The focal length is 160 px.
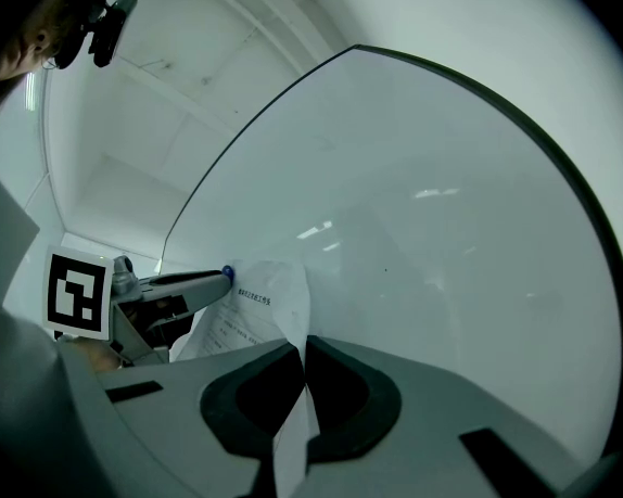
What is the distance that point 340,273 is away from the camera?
0.386 ft

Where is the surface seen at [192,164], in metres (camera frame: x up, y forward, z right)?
(1.511, 2.323, -2.066)

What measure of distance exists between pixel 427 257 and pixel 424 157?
0.262 feet

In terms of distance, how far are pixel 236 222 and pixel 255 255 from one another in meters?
0.092

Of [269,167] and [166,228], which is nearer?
[269,167]

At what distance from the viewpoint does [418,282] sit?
87 mm

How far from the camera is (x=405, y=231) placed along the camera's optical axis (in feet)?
0.330

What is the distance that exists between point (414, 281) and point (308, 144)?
0.198m

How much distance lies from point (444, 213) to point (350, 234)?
0.067 metres

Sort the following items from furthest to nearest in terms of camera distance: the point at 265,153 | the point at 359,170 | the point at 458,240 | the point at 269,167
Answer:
the point at 265,153
the point at 269,167
the point at 359,170
the point at 458,240

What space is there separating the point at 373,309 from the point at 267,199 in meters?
0.181

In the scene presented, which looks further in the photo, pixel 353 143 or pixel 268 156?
pixel 268 156

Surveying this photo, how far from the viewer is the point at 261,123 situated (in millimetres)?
349

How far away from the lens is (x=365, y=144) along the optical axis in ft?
0.464

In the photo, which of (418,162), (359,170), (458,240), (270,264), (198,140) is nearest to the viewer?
(458,240)

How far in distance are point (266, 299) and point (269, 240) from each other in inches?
2.59

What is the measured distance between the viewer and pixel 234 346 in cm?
14.5

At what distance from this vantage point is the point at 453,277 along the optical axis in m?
0.076

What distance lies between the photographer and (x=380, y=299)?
3.79 inches

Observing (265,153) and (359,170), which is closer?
(359,170)

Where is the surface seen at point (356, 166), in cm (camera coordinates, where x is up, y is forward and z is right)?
(7.6, 14.0, 4.1)

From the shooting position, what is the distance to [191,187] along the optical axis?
275.1 centimetres

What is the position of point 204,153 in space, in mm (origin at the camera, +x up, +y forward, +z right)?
(1603, 2215, -1751)
